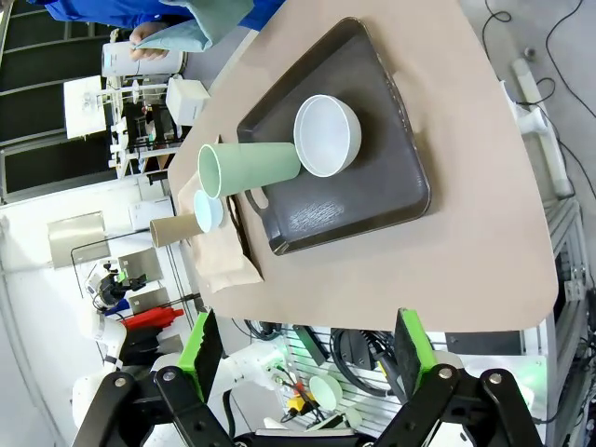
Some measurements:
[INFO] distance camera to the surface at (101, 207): 3.99 metres
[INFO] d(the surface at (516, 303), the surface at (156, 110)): 3.40 metres
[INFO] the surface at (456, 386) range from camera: 0.09 metres
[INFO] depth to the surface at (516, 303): 0.33 metres
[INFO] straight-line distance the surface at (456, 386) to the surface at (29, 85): 5.40 metres
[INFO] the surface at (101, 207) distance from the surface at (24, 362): 2.39 metres
